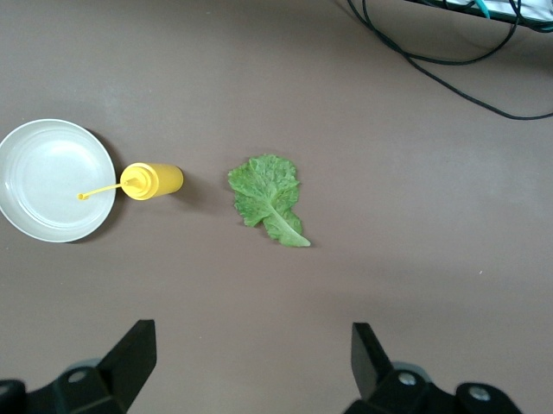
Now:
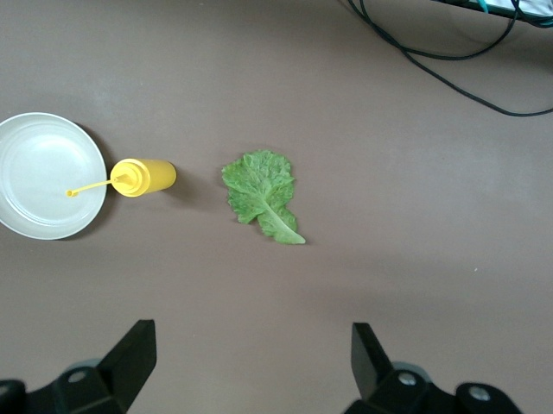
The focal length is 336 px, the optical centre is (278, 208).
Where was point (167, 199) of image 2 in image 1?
[174, 203]
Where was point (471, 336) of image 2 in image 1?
[476, 339]
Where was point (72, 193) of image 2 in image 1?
[83, 197]
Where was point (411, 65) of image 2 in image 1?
[414, 71]
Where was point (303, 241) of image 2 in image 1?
[308, 243]
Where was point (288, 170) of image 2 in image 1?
[293, 174]
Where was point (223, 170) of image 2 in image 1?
[229, 174]
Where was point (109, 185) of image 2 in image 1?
[118, 189]
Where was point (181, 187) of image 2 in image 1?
[188, 191]
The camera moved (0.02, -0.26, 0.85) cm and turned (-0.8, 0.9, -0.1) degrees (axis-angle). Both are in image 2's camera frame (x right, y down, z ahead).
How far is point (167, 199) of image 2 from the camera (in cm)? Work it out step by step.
In image 1: (174, 203)
Lens distortion: small
Without the rotation = (174, 203) rotated by (0.8, -0.9, 0.1) degrees = (168, 198)
Parallax in x = 168 - 167 = 1 px, too small to triangulate
Depth by eye ≈ 55.5 cm
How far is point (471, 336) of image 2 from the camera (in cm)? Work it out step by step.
In image 1: (476, 339)
Lens distortion: small
Without the rotation = (476, 339) rotated by (0.8, -0.9, 0.1) degrees = (468, 333)
Parallax in x = 468 - 471 = -3 px, too small to triangulate
Depth by eye ≈ 60.5 cm
